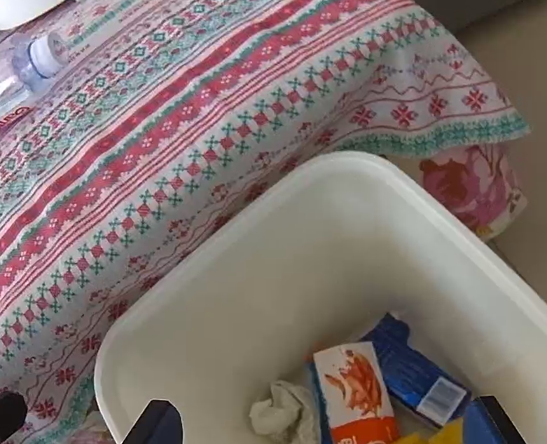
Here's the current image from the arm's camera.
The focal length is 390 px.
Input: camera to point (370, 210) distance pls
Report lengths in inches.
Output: approximately 11.1 inches
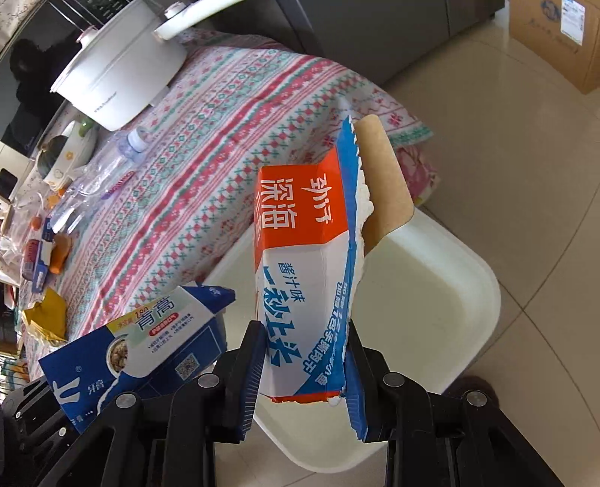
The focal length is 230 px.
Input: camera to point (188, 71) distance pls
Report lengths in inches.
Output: approximately 12.8 inches
